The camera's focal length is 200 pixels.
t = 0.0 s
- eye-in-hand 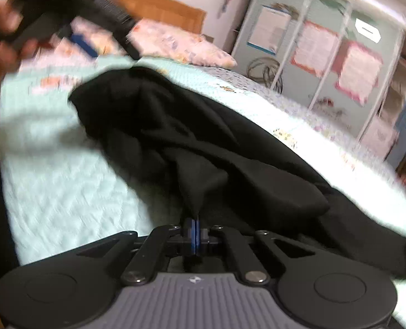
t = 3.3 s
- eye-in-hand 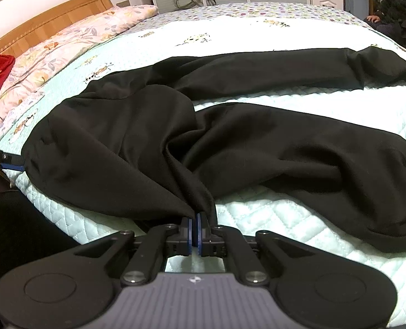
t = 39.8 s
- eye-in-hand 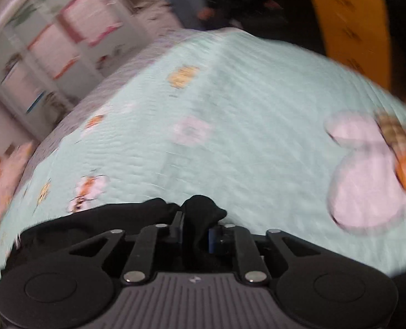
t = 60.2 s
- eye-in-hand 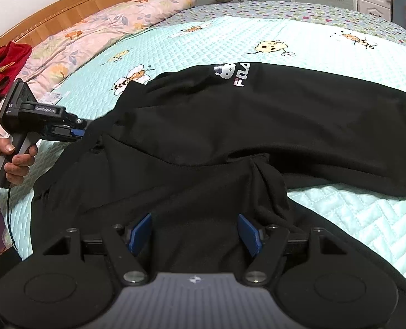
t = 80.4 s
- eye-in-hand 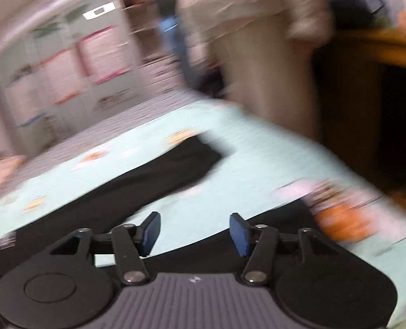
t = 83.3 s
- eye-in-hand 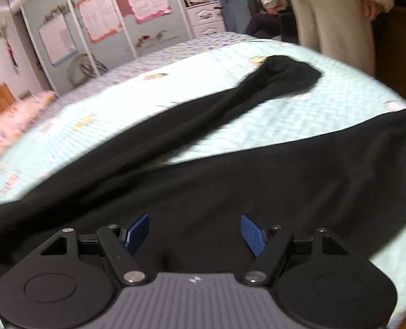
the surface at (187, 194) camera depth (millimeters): 213
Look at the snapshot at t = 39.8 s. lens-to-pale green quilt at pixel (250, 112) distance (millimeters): 236
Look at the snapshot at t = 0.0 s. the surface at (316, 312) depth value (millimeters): 39
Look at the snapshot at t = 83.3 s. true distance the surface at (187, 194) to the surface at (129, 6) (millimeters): 2671
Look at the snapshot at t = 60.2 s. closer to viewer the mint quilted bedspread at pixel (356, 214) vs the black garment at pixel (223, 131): mint quilted bedspread
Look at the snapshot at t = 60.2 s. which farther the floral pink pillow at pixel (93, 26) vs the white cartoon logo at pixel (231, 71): floral pink pillow
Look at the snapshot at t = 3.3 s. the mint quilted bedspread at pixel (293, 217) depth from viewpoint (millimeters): 163
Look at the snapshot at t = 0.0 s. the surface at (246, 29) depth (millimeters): 2477
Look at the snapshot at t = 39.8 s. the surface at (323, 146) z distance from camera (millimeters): 164
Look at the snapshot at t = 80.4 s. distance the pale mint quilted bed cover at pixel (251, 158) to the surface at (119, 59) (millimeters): 2484
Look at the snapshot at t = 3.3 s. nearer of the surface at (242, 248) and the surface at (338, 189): surface at (242, 248)
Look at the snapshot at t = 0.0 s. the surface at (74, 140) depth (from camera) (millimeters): 246
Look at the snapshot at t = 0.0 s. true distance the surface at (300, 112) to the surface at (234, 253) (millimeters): 1325
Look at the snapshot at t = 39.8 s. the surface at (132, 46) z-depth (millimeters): 2106
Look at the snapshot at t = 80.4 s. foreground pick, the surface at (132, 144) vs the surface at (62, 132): surface at (132, 144)
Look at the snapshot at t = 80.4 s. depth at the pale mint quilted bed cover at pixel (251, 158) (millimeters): 375
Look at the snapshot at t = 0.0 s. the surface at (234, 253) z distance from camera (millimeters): 74
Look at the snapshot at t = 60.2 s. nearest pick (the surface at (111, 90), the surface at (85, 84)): surface at (111, 90)
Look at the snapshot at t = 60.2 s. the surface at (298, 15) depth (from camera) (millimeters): 690
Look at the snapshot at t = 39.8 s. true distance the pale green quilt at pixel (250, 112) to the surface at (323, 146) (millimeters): 100
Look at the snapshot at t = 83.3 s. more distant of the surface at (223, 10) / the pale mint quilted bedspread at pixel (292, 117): surface at (223, 10)
